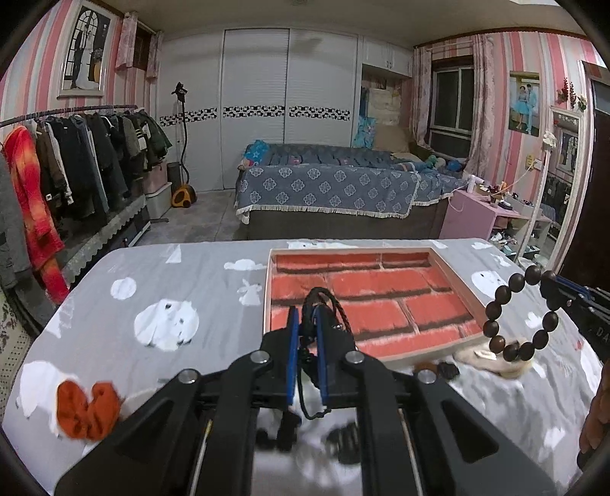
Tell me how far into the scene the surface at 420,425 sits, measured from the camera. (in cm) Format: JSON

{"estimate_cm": 4.5}

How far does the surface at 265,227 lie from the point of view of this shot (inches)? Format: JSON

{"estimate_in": 62.6}

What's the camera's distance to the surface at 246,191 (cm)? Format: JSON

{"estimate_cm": 141.3}

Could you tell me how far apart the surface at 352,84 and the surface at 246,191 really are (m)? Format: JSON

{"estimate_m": 2.730}

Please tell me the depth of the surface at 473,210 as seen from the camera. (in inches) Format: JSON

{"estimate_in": 57.7}

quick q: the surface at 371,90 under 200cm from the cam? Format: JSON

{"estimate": false}

